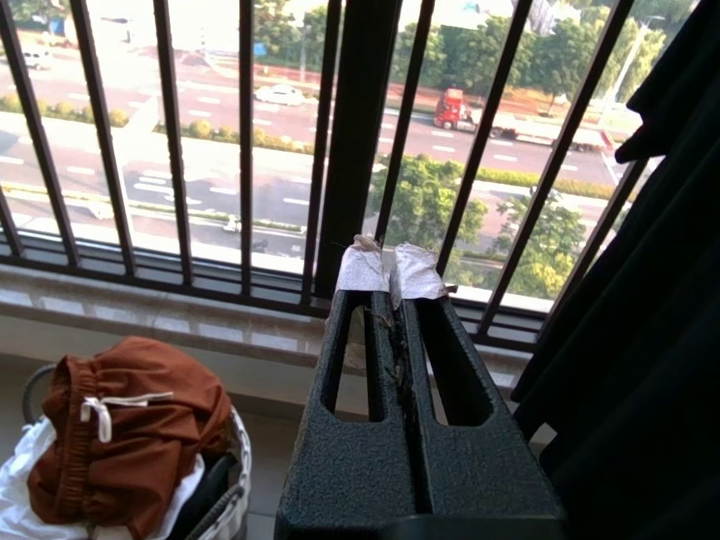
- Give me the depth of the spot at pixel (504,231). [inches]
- 40.5 in
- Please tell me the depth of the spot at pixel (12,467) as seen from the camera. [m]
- 0.779 m
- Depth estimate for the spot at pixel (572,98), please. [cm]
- 82.9 cm
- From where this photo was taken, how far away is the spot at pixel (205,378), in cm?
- 90.6 cm
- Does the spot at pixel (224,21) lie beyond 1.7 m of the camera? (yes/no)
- no
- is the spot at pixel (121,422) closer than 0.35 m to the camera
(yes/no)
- no
